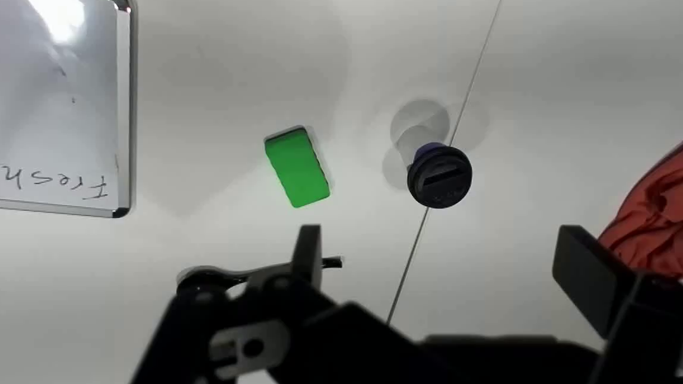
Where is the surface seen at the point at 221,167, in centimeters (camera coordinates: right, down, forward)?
(-15.5, -3.1, 56.6)

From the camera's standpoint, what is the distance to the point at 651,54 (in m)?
0.578

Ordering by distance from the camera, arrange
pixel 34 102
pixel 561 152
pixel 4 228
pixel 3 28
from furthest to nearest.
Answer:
pixel 561 152 → pixel 4 228 → pixel 34 102 → pixel 3 28

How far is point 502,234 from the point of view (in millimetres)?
723

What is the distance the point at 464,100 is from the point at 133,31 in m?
0.397

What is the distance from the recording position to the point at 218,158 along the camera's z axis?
0.558m

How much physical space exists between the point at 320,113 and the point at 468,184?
0.661ft

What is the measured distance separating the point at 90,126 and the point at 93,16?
121 millimetres

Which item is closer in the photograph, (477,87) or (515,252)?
(477,87)

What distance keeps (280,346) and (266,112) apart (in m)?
0.446

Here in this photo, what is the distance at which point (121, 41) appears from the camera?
45.5 centimetres

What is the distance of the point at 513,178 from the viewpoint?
66.1cm

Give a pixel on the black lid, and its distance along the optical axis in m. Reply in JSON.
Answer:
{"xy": [440, 177], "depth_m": 0.500}

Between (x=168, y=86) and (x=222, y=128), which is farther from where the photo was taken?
(x=222, y=128)

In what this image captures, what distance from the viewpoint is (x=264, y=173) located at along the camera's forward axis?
0.581 meters

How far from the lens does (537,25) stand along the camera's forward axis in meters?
0.530

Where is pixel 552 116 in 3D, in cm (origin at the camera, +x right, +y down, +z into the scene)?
(30.0, -10.7, 60.9)

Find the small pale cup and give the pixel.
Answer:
(416,140)

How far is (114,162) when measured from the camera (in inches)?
20.73
